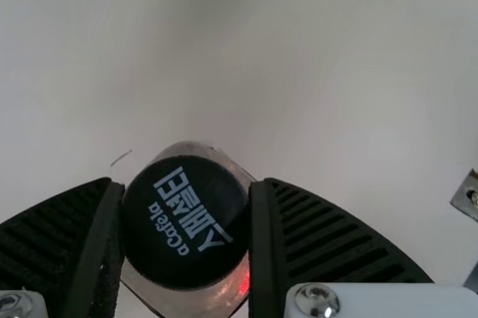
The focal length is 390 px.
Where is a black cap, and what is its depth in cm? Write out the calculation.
Pixel: (185, 210)
Endpoints: (185, 156), (185, 289)
Size in the image = 289 − 156 = 133 px
Real size ≈ 4.0 cm
Depth = focal length × real size ÷ size in the image = 390 × 4.0 ÷ 133 = 11.7 cm
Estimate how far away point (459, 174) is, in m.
0.33
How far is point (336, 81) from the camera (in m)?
0.36
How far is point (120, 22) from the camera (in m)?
0.40
